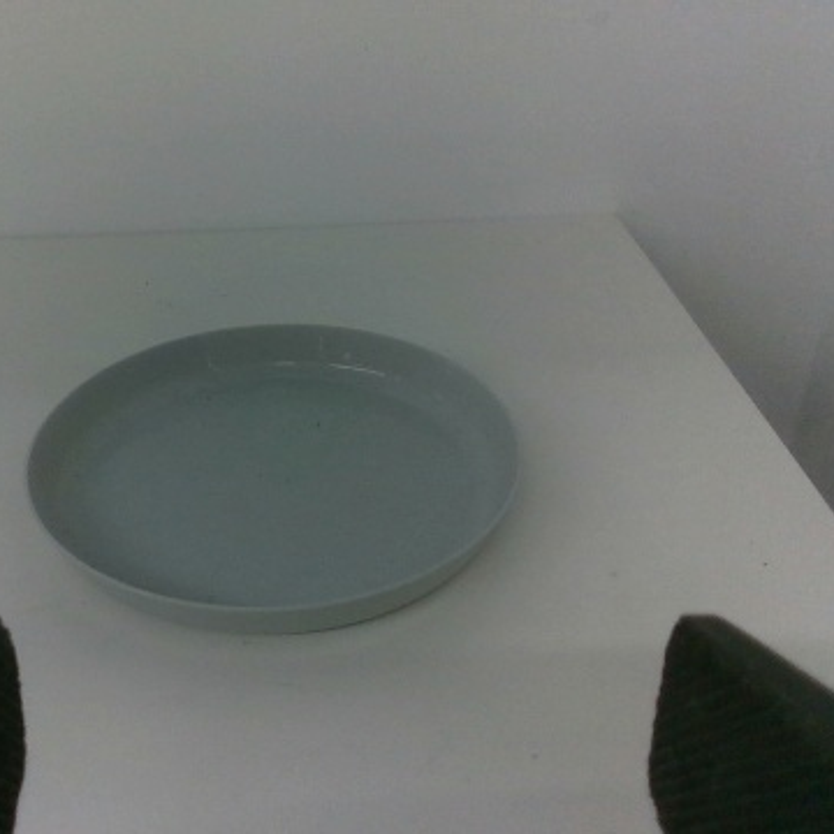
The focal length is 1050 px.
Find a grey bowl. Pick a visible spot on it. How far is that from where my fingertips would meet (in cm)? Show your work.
Where the fingertips would meet: at (341, 694), depth ≈ 11.9 cm
Grey bowl: at (272, 473), depth ≈ 40.6 cm
Ahead = object depth - fingertip depth = 40.6 - 11.9 = 28.7 cm
Right of the fingertips ≈ -1.1 cm
Down from the fingertips ≈ -0.9 cm
Straight-line distance = √(ahead² + right² + down²) = √(28.7² + (-1.1)² + (-0.9)²) = 28.7 cm
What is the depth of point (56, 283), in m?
0.566
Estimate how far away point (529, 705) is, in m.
0.314
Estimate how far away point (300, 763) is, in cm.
29.9
